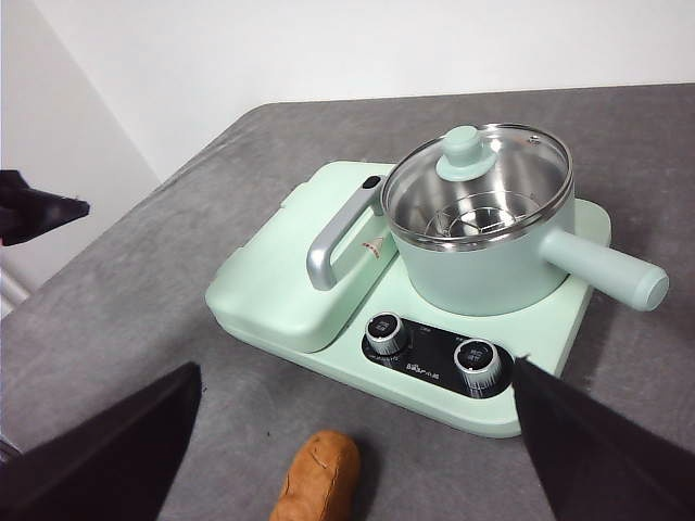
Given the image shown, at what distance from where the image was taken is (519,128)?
1.405ft

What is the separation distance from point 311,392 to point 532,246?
0.26 m

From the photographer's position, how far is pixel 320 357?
0.45 meters

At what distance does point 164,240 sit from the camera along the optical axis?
2.664 ft

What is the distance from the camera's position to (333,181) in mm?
593

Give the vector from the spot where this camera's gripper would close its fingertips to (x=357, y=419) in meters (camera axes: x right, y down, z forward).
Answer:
(0.000, 0.119, 0.328)

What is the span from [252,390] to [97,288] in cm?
40.2

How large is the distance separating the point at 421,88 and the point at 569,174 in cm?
55.6

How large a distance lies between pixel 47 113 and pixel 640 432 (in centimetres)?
158.2

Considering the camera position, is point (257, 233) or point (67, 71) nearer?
point (257, 233)

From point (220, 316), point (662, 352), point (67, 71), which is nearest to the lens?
point (662, 352)

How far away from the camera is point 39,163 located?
53.43 inches

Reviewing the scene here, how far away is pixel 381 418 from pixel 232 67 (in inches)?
35.25

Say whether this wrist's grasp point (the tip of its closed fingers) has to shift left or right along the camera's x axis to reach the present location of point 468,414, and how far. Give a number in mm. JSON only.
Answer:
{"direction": "right", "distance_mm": 82}

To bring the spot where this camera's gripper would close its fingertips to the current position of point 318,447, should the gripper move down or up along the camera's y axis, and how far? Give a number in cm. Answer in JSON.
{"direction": "down", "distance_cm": 12.2}

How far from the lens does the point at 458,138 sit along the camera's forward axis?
15.09 inches

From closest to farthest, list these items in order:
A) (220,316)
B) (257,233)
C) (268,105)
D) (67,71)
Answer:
(220,316)
(257,233)
(268,105)
(67,71)

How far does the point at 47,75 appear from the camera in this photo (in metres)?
1.29

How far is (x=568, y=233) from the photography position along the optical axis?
36.8 cm

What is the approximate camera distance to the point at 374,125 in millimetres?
858

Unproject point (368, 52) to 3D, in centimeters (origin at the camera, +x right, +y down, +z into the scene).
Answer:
(2.2, -37.0, 87.8)

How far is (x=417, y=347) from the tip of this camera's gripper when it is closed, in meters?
0.30

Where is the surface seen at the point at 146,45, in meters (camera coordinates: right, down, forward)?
(-0.496, -0.506, 1.162)

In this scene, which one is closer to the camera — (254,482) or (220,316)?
(254,482)

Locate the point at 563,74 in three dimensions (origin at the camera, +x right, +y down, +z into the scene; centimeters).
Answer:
(30.5, -27.3, 72.6)

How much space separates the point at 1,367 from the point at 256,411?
1.510ft

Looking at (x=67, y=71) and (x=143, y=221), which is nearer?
(x=143, y=221)
